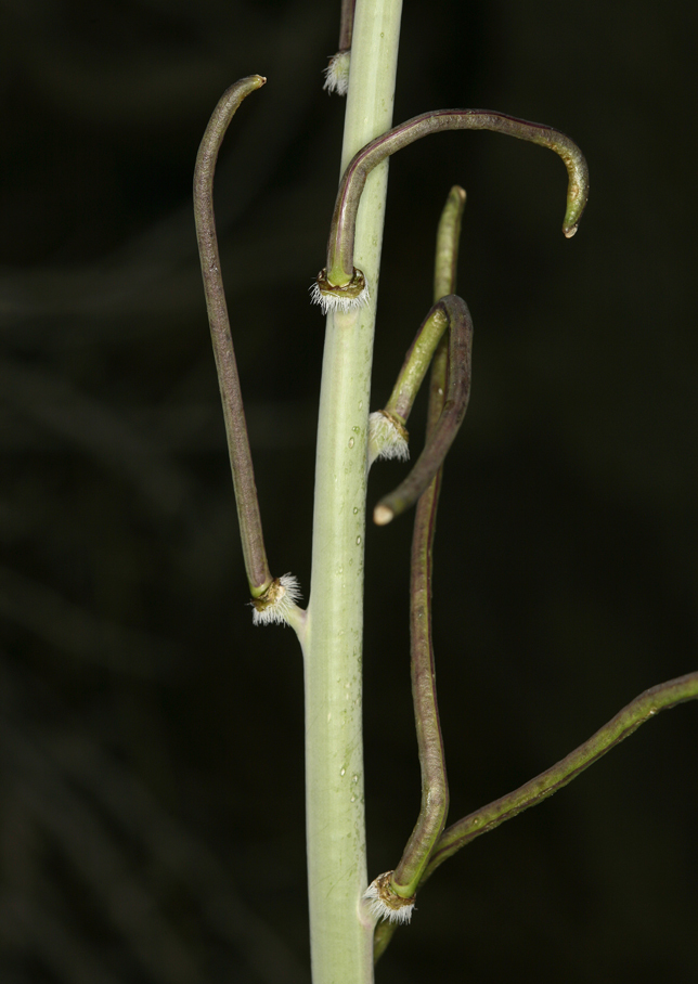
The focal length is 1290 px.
[INFO] physical length of the long slender seed pod at (423, 619) (metres): 0.07
